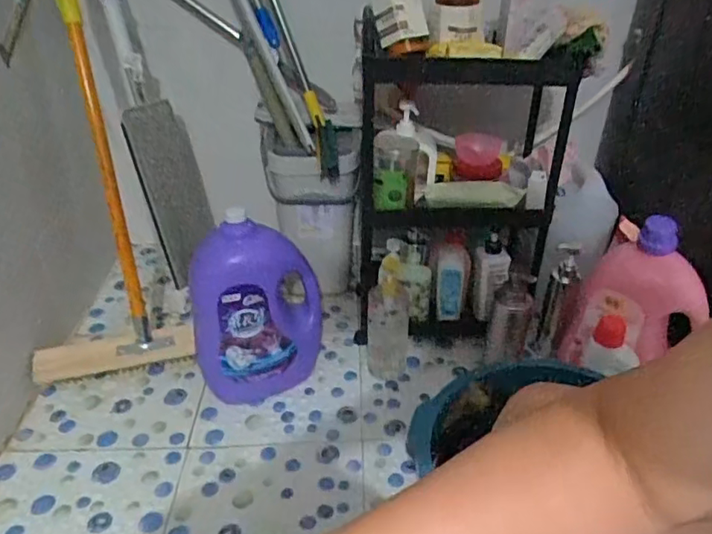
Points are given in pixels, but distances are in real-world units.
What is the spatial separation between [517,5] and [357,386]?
2.346ft

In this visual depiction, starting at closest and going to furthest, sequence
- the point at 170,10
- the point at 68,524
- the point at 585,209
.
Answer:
the point at 68,524 → the point at 585,209 → the point at 170,10

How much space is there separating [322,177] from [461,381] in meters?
0.487

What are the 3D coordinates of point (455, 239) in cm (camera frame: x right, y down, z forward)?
(19.2, -5.3, 108.7)

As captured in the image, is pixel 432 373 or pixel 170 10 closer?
pixel 432 373

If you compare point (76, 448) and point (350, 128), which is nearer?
point (76, 448)

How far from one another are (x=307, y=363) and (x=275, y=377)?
66mm

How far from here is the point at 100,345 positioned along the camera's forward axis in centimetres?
108.2

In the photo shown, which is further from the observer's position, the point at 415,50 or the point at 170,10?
the point at 170,10

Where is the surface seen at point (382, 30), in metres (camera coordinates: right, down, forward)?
(0.044, -0.391, 0.939)

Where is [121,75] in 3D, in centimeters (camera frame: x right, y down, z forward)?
(-46.0, -37.6, 115.8)

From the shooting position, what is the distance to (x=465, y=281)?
1.095 metres

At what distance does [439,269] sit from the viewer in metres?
1.095

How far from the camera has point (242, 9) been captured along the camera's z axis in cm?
105.8

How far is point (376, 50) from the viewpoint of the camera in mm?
925

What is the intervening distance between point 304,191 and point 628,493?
0.918 m

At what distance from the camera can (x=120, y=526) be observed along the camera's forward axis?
86.4cm

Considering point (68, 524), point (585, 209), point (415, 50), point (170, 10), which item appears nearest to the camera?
point (68, 524)

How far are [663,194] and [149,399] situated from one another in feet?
3.568

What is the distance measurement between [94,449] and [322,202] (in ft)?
1.917

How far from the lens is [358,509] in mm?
882

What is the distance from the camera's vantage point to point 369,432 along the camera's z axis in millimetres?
999

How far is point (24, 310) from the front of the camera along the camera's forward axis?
3.574 feet
